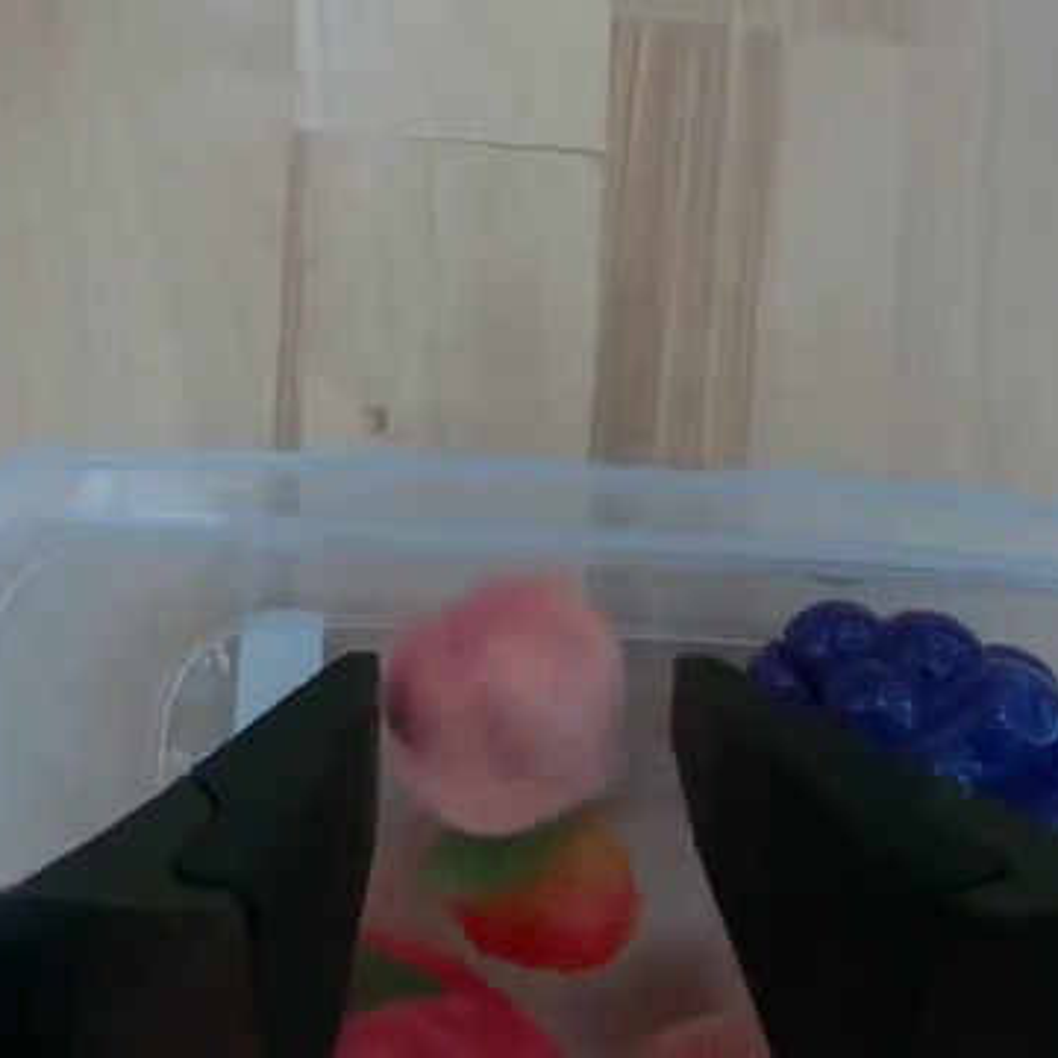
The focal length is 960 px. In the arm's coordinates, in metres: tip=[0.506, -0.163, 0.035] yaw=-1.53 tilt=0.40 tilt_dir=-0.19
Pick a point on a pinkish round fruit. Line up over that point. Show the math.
Pinkish round fruit: at (504, 700)
Spot straight below the gripper: (532, 700)
Gap right in the image ≈ -0.004 m
Gap up in the image ≈ 0.000 m
Image right, in the arm's axes = (cos(yaw), sin(yaw)) = (cos(-1.53), sin(-1.53)) = (0.041, -0.999)
Image up, in the arm's axes = (-sin(yaw), cos(yaw)) = (0.999, 0.041)
Move = gap right × image right + gap up × image up = -0.004 × (0.041, -0.999) + 0.000 × (0.999, 0.041) = (0.000, 0.004) m
New position = tip + move = (0.506, -0.163) + (0.000, 0.004) = (0.506, -0.159) m
Length of the move = √(0.000² + 0.004²) = 0.004 m
Already lined up (within 0.02 m)? 0.004 < 0.02, so yes
